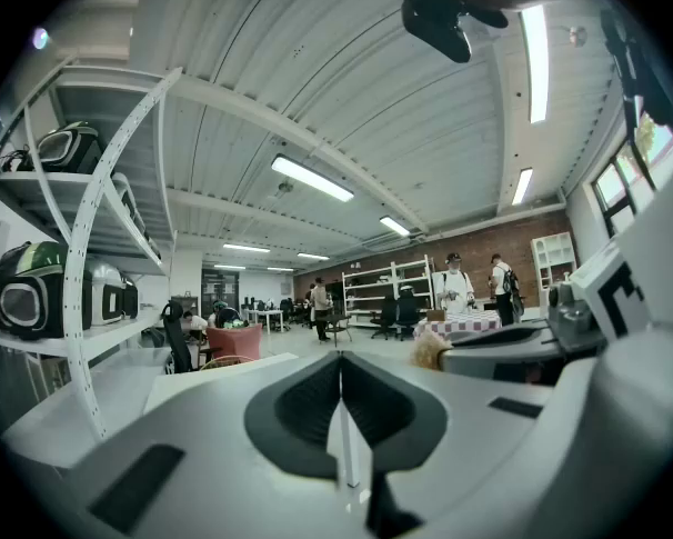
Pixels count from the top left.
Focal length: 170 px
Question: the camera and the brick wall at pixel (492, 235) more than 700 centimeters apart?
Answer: No.

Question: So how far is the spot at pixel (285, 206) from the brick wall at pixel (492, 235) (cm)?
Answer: I'd say 507.9 centimeters.

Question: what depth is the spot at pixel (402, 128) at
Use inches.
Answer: About 59.2 inches from the camera.

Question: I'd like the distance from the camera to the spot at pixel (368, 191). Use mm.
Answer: 2750 millimeters from the camera.

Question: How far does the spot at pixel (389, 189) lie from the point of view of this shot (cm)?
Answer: That's 269.5 centimeters.

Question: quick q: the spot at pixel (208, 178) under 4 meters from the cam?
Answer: Yes.

